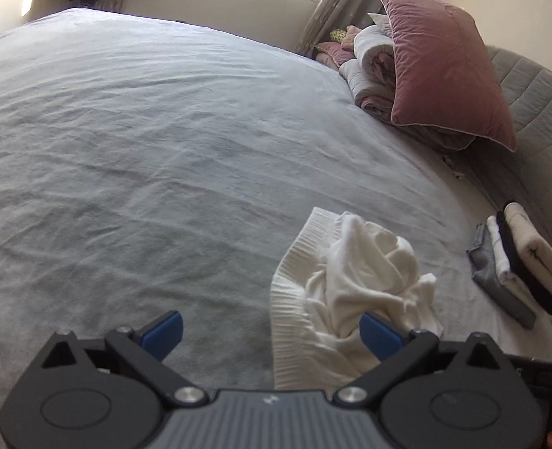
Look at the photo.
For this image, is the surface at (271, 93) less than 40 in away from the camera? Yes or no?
Yes
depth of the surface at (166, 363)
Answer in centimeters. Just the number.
14.4
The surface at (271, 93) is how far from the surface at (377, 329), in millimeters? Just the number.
577
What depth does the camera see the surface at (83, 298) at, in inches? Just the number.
5.8
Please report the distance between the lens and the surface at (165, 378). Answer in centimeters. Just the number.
6.2
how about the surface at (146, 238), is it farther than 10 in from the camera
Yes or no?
No
